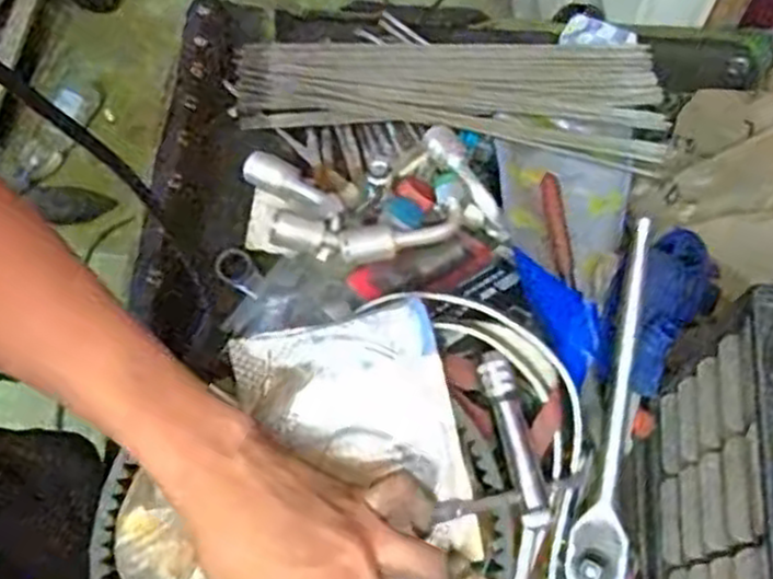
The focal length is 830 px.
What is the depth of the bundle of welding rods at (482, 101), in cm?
69.0
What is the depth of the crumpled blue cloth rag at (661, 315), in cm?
57.7
